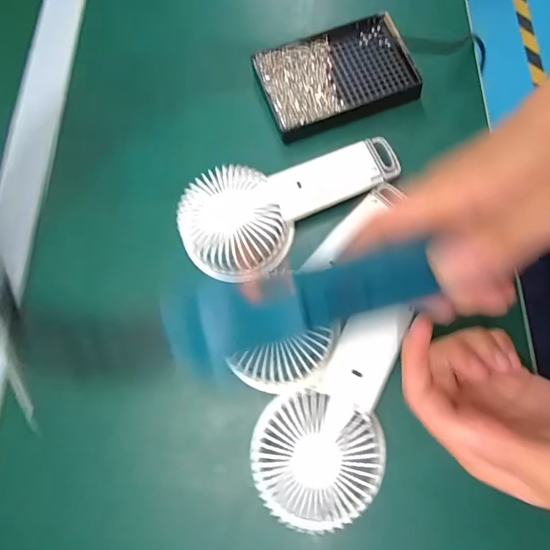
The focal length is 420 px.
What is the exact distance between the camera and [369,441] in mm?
277

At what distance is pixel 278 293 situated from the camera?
139 millimetres

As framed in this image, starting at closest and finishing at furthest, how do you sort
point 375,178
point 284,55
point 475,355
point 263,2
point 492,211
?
point 492,211, point 475,355, point 375,178, point 284,55, point 263,2

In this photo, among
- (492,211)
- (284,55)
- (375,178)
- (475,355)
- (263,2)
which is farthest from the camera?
(263,2)

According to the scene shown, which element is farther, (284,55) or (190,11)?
(190,11)

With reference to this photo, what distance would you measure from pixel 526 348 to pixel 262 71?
31.7 centimetres

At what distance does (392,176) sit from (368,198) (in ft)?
0.097

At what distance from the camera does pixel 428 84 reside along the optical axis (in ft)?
1.150

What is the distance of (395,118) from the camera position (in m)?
0.359

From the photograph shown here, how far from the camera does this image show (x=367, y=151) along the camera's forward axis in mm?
328

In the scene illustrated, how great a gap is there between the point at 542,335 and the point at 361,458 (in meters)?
0.165

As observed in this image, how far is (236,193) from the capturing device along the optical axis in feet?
1.042

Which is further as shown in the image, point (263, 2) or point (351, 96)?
point (263, 2)

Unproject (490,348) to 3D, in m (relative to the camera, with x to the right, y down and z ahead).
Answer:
(0.129, 0.042, 0.236)

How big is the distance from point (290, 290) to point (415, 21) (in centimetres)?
37.4

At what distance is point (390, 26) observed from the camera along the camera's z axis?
1.166ft

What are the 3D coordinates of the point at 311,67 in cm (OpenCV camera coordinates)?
(3.5, -19.1, 35.6)

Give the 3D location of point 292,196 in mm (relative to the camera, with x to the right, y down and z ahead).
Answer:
(17, -64, 321)

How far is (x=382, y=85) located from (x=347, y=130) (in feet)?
0.169

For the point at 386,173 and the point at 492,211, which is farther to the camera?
the point at 386,173

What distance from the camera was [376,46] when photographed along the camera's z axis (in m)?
0.356

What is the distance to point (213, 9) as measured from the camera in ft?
1.380

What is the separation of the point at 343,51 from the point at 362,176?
13.6 centimetres
